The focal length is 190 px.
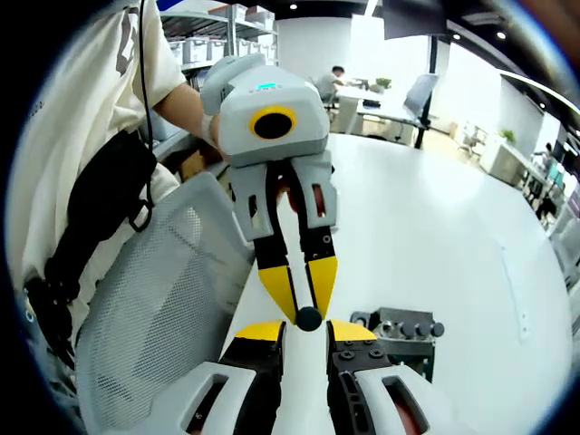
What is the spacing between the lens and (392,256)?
0.312 metres

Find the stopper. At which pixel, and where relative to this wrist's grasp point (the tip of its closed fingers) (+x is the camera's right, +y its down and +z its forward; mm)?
[309, 320], offset (2, -2, -8)

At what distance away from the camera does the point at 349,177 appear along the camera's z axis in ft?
1.577

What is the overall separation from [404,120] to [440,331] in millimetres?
787

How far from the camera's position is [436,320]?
8.83 inches

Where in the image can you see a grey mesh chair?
(154,299)

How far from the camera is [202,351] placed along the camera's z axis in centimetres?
22.0

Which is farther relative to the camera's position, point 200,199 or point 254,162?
point 200,199

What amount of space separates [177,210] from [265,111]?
0.208m

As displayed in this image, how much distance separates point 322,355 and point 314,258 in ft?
0.532

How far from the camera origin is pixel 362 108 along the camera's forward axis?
2.301 feet

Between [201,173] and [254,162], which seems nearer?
[254,162]

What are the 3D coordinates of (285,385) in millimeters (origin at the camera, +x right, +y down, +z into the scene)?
(-19, 195, 184)

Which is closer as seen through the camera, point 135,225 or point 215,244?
point 135,225

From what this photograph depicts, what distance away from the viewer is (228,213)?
0.304 metres

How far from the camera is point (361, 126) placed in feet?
8.401

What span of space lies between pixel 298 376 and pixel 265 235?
7.53 inches

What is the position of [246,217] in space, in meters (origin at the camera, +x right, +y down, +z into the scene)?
(-0.039, -0.010, 0.138)

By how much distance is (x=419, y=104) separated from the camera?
59.9 cm
